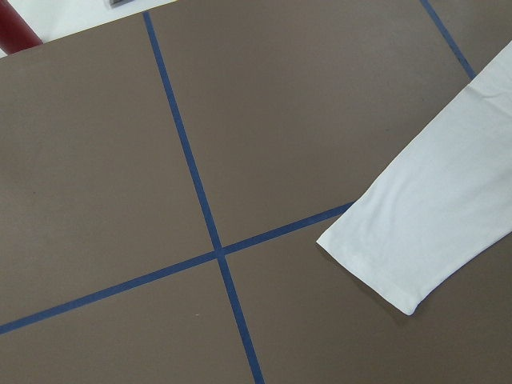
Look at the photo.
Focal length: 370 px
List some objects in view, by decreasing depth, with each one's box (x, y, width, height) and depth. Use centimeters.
- red cylindrical object: [0, 0, 42, 54]; 63.9 cm
- white cloth: [318, 43, 194, 271]; 45.5 cm

